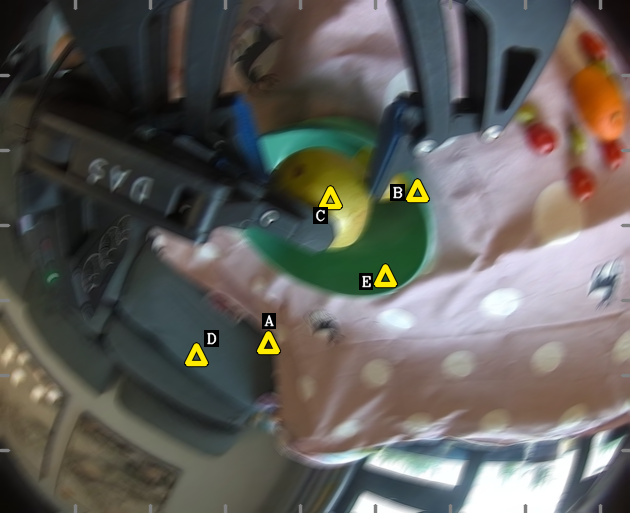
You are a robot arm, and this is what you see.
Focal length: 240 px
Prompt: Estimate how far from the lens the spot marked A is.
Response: 27.0 inches

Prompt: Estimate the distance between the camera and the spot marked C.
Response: 4.0 inches

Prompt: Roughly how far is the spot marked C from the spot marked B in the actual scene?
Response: 3.3 inches

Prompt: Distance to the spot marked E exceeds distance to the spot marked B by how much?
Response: 4.0 inches

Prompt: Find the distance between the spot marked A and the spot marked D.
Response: 10.1 inches

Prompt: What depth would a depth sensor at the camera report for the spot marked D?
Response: 26.5 inches

